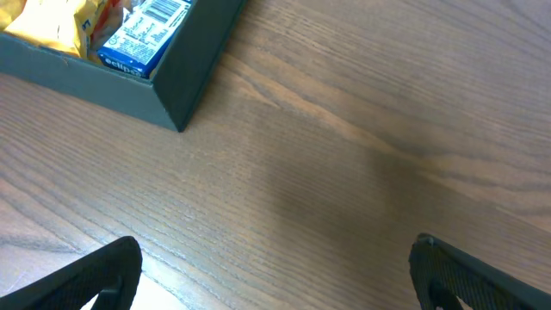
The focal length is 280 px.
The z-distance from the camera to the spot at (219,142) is 24.5cm.
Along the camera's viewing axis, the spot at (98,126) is 23.9cm out.
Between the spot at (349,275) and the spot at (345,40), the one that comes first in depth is the spot at (349,275).
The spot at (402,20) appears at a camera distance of 30.9cm.
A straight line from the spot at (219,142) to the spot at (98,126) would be 10.4cm long.
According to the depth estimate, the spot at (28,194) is 21.7cm from the camera.
